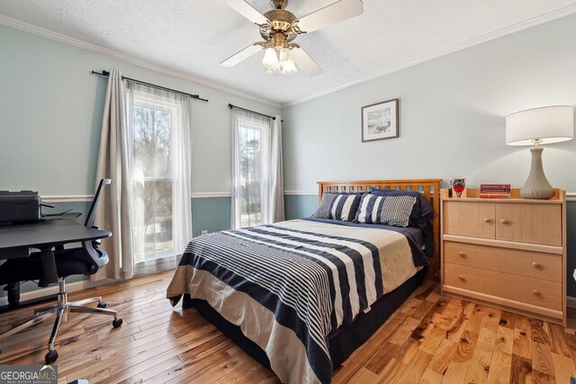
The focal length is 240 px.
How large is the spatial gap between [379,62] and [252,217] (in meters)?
2.73

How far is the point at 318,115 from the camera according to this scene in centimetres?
385

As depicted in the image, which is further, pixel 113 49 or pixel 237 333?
pixel 113 49

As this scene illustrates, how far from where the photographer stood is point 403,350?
1509 millimetres

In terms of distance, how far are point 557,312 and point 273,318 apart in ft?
6.71

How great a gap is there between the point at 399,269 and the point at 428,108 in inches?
74.9

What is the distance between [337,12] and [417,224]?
2.01 meters

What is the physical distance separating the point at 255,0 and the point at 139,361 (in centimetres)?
258

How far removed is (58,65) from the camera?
7.66ft

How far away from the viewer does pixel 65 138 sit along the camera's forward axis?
93.5 inches

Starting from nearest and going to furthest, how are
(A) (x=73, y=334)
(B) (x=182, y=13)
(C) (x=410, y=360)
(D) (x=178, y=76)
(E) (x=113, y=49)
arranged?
(C) (x=410, y=360)
(A) (x=73, y=334)
(B) (x=182, y=13)
(E) (x=113, y=49)
(D) (x=178, y=76)

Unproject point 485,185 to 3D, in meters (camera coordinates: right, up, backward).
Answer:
(1.78, 0.06, -2.18)

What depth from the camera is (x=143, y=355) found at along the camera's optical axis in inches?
58.9

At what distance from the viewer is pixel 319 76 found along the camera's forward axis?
3.20 m

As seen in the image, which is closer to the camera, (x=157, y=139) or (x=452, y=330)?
(x=452, y=330)

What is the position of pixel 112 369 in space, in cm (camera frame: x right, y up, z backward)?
(-100, -101, -138)

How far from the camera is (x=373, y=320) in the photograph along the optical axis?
1.69 m

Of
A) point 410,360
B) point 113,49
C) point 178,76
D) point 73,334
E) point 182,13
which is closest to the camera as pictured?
point 410,360

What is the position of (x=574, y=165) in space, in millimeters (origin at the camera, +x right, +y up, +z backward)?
(2338, 220, -1980)

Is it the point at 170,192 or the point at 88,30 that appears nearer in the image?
the point at 88,30

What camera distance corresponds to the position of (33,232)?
1462 mm

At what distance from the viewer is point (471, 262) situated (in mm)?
2113

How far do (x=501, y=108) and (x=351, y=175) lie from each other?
1714 millimetres
